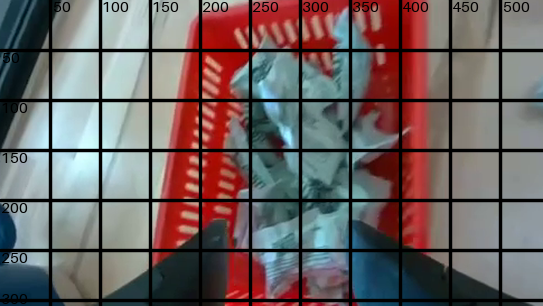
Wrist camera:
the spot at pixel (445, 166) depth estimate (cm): 18.0
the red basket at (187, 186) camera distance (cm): 18.3
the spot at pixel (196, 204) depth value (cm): 18.3
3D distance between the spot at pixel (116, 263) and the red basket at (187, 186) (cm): 9.6
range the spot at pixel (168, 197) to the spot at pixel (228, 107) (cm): 6.3
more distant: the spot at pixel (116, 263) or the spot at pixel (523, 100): spot at pixel (116, 263)
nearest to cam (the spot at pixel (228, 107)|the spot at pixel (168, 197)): spot at pixel (168, 197)
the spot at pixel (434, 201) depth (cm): 17.7
